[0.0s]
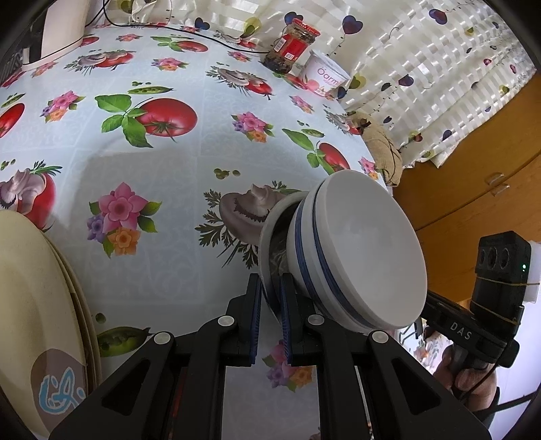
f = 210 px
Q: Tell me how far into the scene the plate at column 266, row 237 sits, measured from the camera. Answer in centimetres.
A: 13.2
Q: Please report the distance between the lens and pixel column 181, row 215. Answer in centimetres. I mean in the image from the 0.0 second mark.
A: 14.9
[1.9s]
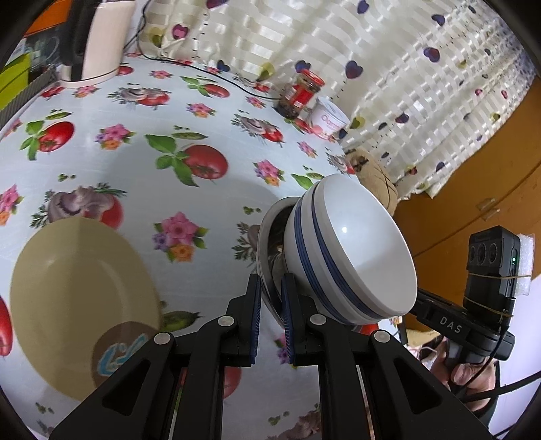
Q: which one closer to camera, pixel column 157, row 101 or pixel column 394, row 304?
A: pixel column 394, row 304
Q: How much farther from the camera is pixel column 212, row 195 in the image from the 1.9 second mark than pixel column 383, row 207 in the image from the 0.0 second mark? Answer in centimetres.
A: 10.0
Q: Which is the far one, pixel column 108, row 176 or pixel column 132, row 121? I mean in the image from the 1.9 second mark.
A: pixel column 132, row 121
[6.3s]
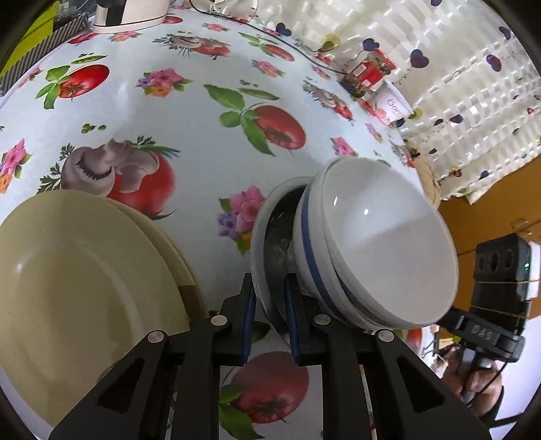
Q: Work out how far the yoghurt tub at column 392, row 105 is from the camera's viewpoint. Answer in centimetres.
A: 36.8
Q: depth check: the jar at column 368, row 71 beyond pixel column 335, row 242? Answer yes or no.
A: Yes.
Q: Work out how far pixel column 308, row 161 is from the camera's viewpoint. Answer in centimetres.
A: 21.6
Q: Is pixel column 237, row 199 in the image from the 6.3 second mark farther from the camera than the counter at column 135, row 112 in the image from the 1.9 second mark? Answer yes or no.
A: No.
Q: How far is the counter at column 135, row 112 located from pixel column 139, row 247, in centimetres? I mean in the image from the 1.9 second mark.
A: 22.9
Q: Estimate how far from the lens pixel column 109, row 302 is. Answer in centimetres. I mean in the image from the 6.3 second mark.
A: 9.2
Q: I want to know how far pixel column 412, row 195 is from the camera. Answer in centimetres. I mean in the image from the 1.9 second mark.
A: 90.0
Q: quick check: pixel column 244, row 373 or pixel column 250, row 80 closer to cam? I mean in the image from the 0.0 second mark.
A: pixel column 244, row 373
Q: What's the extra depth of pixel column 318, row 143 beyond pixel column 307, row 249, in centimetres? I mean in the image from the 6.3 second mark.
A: 14.7
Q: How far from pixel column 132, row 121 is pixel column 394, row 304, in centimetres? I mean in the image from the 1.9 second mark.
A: 37.3
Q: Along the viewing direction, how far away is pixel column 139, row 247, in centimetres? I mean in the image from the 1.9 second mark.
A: 17.4
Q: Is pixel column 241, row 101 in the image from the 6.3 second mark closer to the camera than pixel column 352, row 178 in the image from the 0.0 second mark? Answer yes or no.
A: No.
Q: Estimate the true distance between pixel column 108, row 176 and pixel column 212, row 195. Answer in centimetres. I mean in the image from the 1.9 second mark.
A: 13.5
